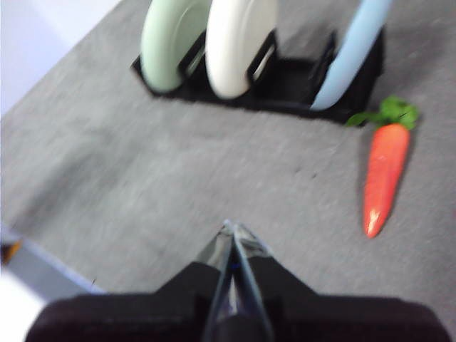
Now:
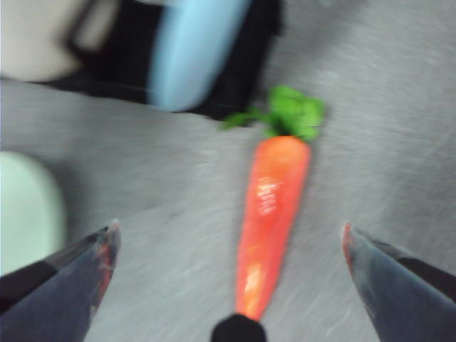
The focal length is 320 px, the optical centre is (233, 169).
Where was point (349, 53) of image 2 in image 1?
[433, 84]
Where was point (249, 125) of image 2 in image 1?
[363, 125]
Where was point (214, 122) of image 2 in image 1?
[337, 124]
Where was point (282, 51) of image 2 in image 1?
[384, 83]
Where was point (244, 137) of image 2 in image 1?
[359, 133]
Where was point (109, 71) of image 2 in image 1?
[265, 95]
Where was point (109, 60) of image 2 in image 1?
[264, 89]
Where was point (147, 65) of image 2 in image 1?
[289, 92]
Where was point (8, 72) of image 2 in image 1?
[220, 87]
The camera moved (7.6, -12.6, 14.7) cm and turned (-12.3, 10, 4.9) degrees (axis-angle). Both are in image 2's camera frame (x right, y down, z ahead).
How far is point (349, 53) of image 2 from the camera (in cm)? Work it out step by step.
Same point in image 1: (433, 84)
Lens distortion: small
Without the rotation = (433, 84) rotated by (12.3, -10, -4.9) degrees = (365, 1)
Disparity in y = 1 − 53 = -52 px
Pixels from centre = 1 − 169 = -168 px
Depth = (focal length × move down − pixels from centre × move ahead) ÷ disparity = (320 × (-12.6) − (-168) × 14.7) ÷ (-52) = (-4032 − (-2469.6)) ÷ (-52) = -1562.4 ÷ (-52) = 30.0 cm
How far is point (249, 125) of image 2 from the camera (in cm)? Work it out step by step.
Same point in image 1: (363, 125)
Lens distortion: small
Without the rotation = (363, 125) rotated by (12.3, -10, -4.9) degrees = (300, 47)
Disparity in y = 47 − 125 = -78 px
Pixels from centre = 47 − 169 = -122 px
Depth = (focal length × move down − pixels from centre × move ahead) ÷ disparity = (320 × (-12.6) − (-122) × 14.7) ÷ (-78) = (-4032 − (-1793.4)) ÷ (-78) = -2238.6 ÷ (-78) = 28.7 cm
